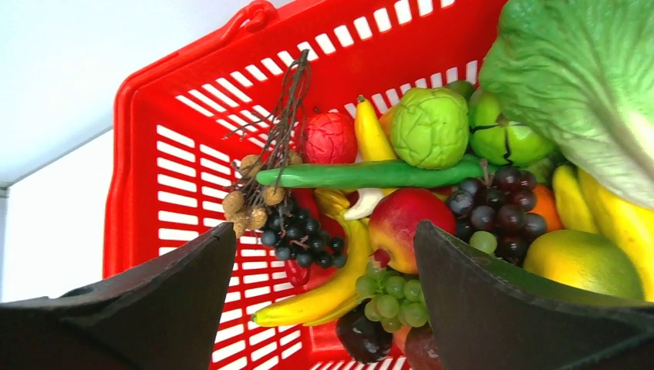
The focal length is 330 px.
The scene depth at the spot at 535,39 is 20.3 centimetres.
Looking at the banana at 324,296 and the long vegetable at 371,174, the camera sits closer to the long vegetable.
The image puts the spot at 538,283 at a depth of 7.9 centimetres.
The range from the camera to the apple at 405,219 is 26.9 centimetres.
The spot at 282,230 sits 32.2 centimetres from the camera.
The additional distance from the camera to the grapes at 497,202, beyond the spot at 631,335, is 22.2 centimetres.
